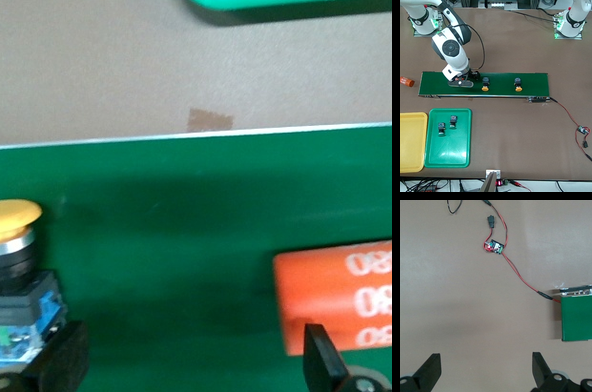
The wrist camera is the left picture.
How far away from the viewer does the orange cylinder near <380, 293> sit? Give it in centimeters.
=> 15.0
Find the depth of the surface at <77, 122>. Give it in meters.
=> 0.252
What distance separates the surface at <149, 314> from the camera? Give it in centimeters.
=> 19.6
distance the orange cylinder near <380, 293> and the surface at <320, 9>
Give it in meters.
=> 0.173
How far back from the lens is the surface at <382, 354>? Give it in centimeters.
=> 18.8
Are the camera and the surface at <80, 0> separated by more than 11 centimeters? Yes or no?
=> Yes.
